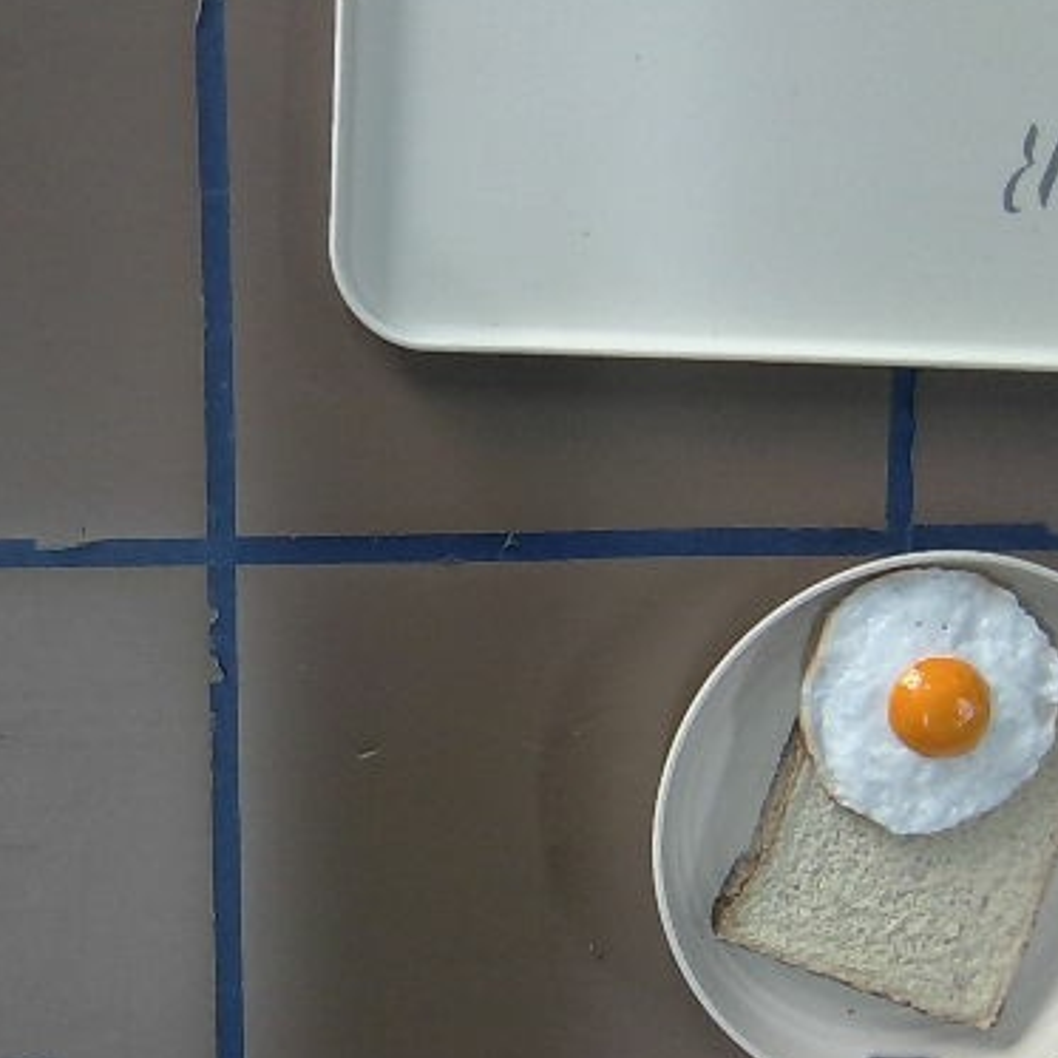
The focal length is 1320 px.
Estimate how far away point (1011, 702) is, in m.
0.450
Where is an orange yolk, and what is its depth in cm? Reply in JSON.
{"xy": [943, 696], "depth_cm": 43.8}
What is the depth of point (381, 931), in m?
0.478
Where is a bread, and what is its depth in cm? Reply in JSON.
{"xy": [917, 923], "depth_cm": 46.6}
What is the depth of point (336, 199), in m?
0.435
